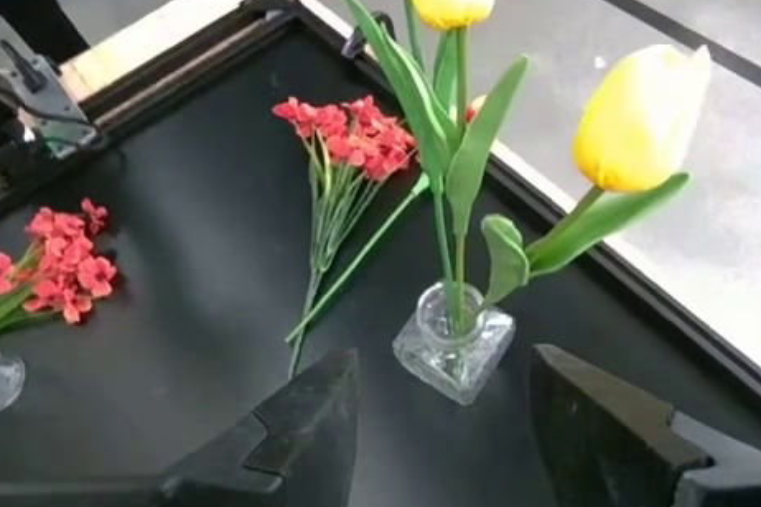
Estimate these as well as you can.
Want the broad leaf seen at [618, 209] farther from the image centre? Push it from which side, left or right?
Left
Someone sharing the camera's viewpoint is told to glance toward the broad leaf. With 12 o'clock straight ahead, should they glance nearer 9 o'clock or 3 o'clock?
3 o'clock
